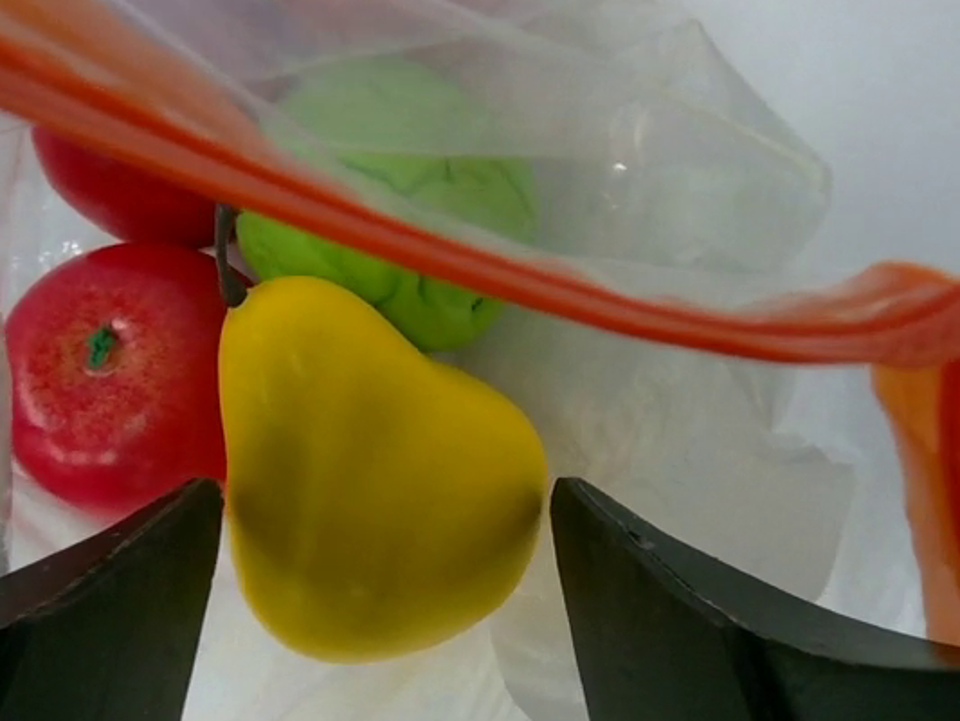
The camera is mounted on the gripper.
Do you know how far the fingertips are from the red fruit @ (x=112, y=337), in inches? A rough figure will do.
~3 inches

